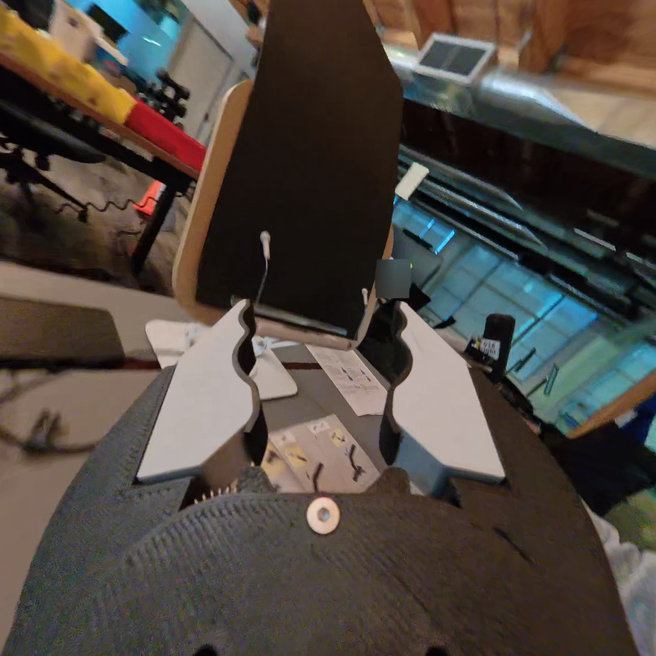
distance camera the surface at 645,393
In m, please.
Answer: 2.1 metres
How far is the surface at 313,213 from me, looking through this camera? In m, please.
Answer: 0.3 metres
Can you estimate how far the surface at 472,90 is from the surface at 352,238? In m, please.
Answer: 3.1 metres
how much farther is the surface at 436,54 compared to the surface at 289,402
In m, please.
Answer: 2.1 metres
